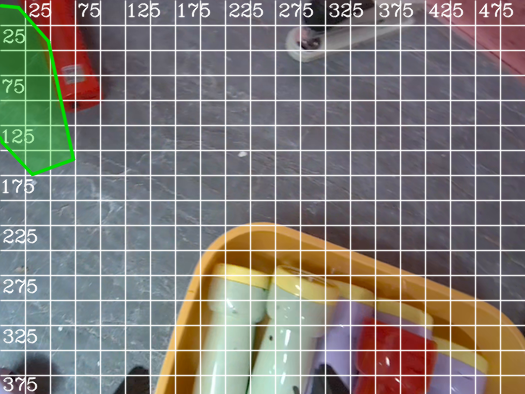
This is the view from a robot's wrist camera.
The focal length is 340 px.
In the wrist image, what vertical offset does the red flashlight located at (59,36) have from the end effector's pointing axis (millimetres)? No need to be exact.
Up by 76 millimetres.

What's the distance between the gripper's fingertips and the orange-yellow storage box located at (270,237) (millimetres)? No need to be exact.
145 millimetres.

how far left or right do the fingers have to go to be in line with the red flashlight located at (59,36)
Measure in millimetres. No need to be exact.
Left by 144 millimetres.

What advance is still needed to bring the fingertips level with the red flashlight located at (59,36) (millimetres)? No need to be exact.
249 millimetres.

